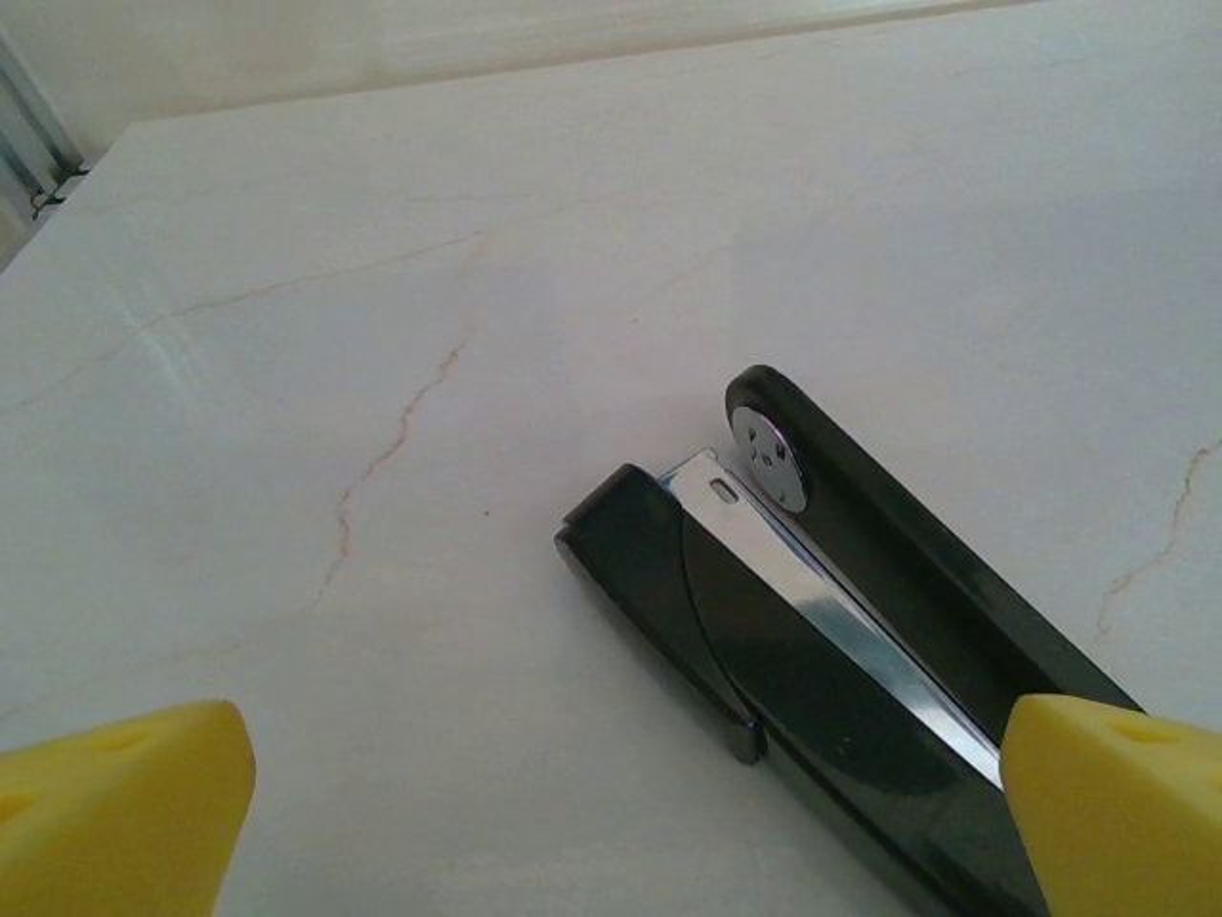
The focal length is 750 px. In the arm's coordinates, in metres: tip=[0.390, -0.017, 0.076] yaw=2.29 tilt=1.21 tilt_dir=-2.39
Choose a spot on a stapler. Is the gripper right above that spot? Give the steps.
Stapler: at (821, 648)
Spot straight below the gripper: (656, 874)
Offset right in the image ≈ 0.034 m
Offset up in the image ≈ 0.029 m
Image right, in the arm's axes = (cos(yaw), sin(yaw)) = (cos(2.29), sin(2.29)) = (-0.659, 0.752)
Image up, in the arm's axes = (-sin(yaw), cos(yaw)) = (-0.752, -0.659)
Move = offset right × image right + offset up × image up = 0.034 × (-0.659, 0.752) + 0.029 × (-0.752, -0.659) = (-0.044, 0.006) m
Target = tip + move = (0.390, -0.017) + (-0.044, 0.006) = (0.346, -0.011) m
Distance to move = √((-0.044)² + 0.006²) = 0.044 m
Lined up (within 0.02 m)? 0.044 ≥ 0.02, so no
